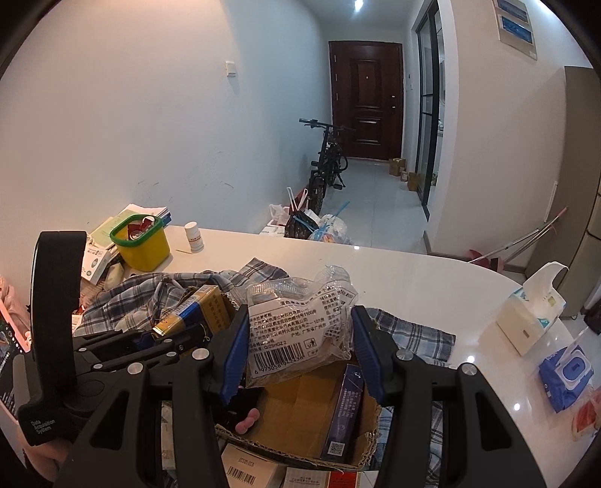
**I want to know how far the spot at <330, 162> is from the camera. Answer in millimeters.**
about 2220 millimetres

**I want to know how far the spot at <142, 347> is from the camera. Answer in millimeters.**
about 144 millimetres

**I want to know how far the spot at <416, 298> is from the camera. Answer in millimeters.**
about 337 millimetres

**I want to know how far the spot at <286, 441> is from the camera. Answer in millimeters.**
about 175 millimetres

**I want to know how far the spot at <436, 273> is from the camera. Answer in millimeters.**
about 377 millimetres

